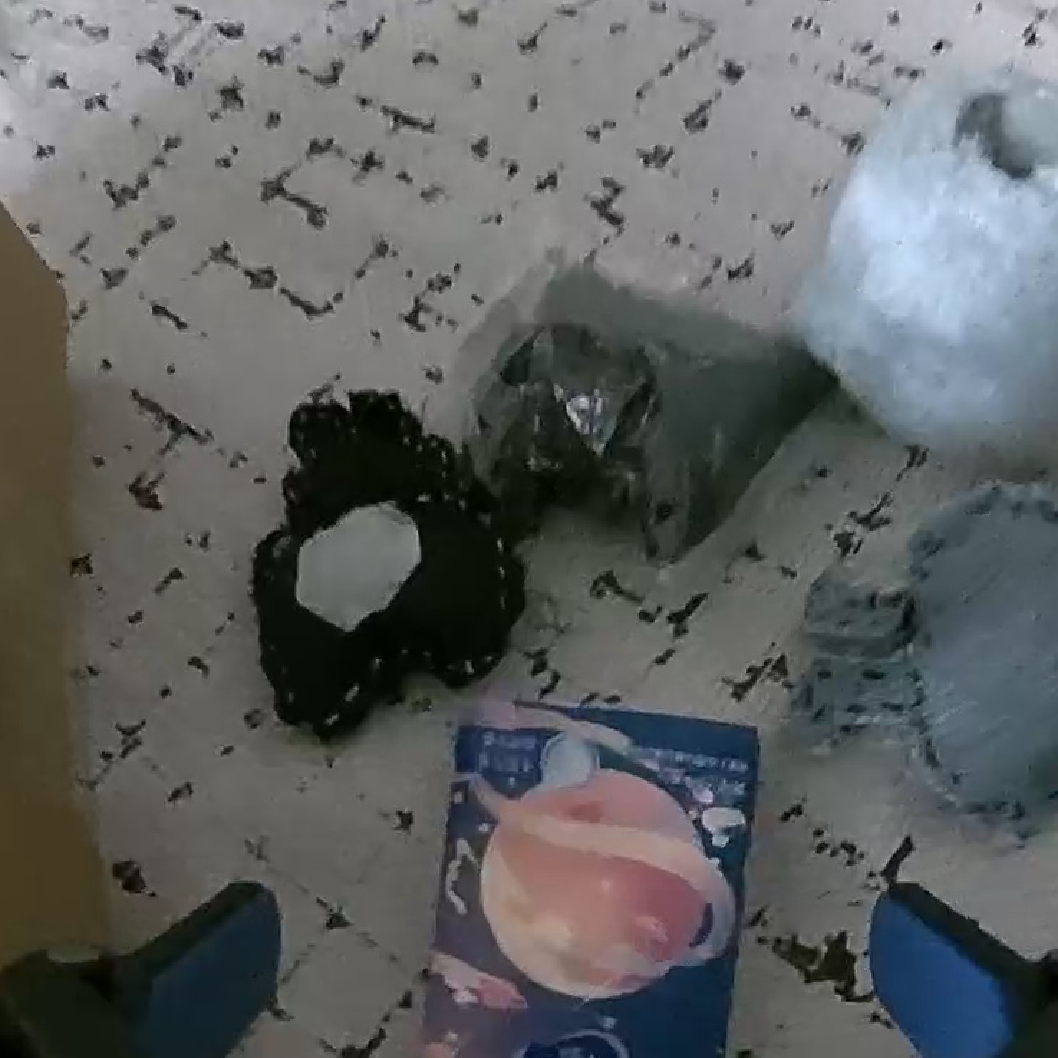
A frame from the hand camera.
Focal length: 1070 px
Prompt: Once the image is turned upside down by a half-turn rotation, is the fluffy pale blue ball @ (1012, 282) on the right or left of the black scrunchie @ (382, 577)?
A. left B. right
Response: A.

Prompt: If this photo were rotated a quarter turn counterclockwise, would the fluffy pale blue ball @ (1012, 282) end up above or below the black scrunchie @ (382, 577)?
A. below B. above
Response: B.

